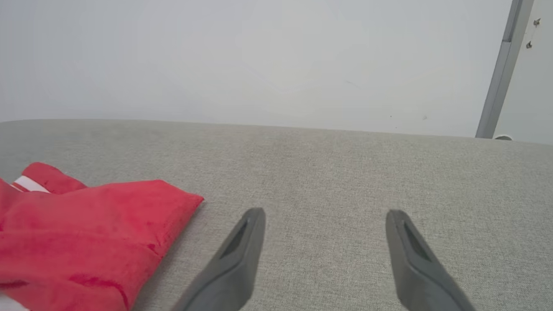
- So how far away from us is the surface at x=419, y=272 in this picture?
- About 73 mm.
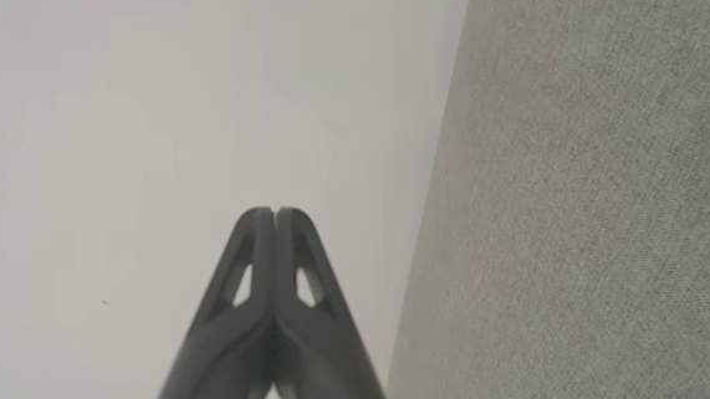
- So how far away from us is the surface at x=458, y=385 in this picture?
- About 374 mm.
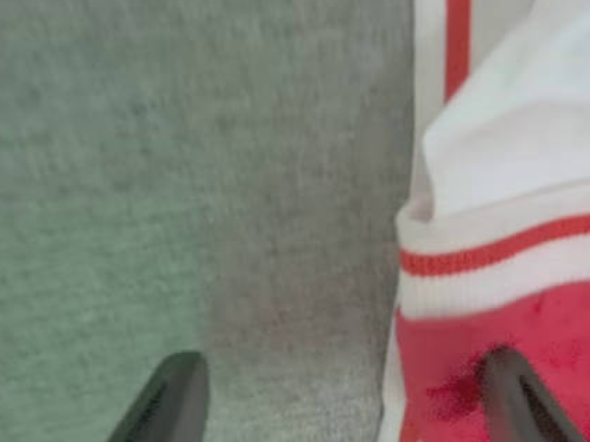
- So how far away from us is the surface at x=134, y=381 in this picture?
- About 116 mm.
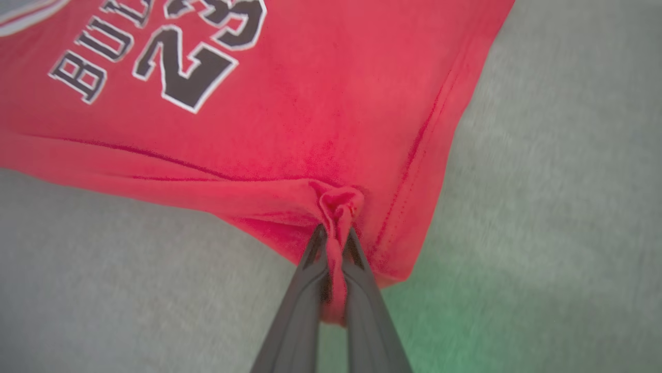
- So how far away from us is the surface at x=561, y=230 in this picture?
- About 115 mm.
